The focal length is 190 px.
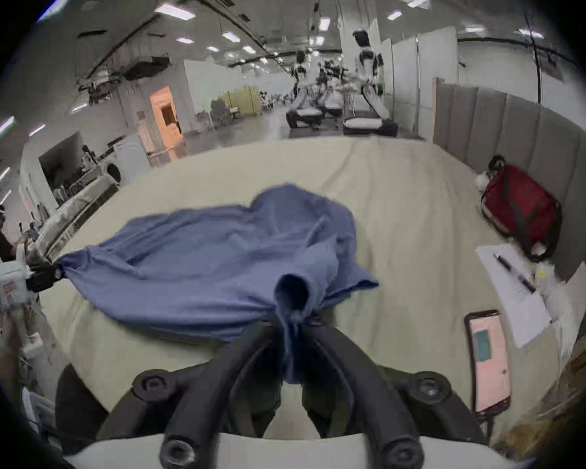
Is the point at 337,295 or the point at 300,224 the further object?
the point at 300,224

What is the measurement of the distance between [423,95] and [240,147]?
2.909m

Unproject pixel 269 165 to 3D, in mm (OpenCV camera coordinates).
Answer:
(-83, -246, 630)

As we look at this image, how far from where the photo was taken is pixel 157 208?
1.694 feet

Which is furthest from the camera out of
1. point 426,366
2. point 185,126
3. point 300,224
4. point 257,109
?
point 257,109

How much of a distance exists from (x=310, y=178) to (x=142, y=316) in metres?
0.486

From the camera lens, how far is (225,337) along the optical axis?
143 millimetres

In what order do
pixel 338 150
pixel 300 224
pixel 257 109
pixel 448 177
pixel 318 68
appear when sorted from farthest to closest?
pixel 257 109 > pixel 318 68 > pixel 338 150 > pixel 448 177 > pixel 300 224

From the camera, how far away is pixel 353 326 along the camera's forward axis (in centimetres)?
20.6

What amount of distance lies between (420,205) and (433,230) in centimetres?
8.7

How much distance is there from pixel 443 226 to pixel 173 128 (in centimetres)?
823.6

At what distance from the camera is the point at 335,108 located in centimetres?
372.8

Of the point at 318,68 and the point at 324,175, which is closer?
the point at 324,175

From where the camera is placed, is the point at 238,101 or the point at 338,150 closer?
the point at 338,150

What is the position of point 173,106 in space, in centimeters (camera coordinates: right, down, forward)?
(-441.5, -469.8, 489.2)

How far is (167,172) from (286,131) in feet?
9.990

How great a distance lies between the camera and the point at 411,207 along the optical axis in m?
0.359

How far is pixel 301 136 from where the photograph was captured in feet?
9.338

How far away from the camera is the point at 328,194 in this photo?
0.430m

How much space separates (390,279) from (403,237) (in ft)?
0.329

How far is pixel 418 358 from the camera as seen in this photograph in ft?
0.514

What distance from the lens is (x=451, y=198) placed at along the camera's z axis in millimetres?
366

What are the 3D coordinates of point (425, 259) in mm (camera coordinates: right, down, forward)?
(220, 41, 258)
